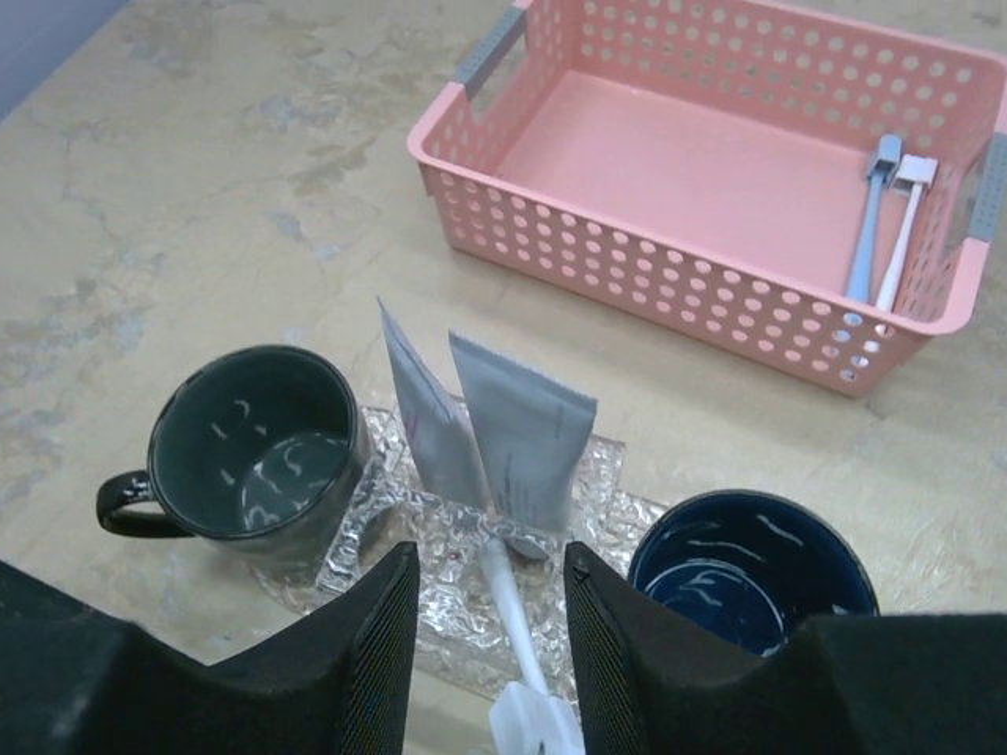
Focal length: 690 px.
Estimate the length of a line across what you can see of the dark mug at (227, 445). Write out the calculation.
Physical span ≈ 9.5 cm
Opposite edges: (153, 426), (360, 480)
Span in pixels = √((360 - 153)² + (480 - 426)²) = 214 px
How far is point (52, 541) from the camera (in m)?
0.370
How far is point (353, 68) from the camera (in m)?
0.546
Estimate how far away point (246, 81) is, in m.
0.548
